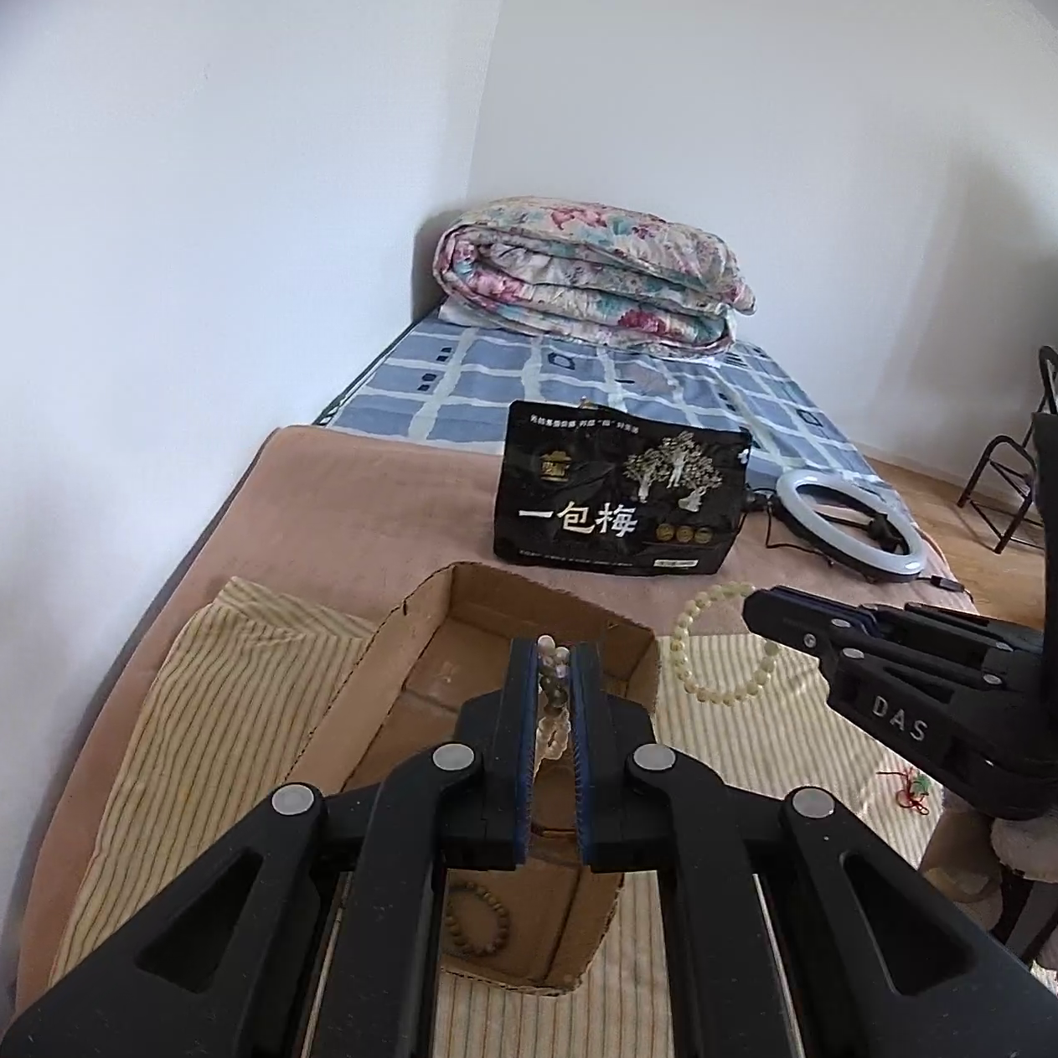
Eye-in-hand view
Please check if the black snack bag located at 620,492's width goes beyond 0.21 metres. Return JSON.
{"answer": false}
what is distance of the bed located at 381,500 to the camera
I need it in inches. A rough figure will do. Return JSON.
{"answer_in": 21}
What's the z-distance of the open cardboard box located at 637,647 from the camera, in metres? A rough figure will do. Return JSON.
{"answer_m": 0.37}
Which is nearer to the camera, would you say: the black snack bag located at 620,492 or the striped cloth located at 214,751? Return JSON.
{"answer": "striped cloth"}
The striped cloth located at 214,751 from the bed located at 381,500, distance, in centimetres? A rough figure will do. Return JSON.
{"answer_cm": 32}
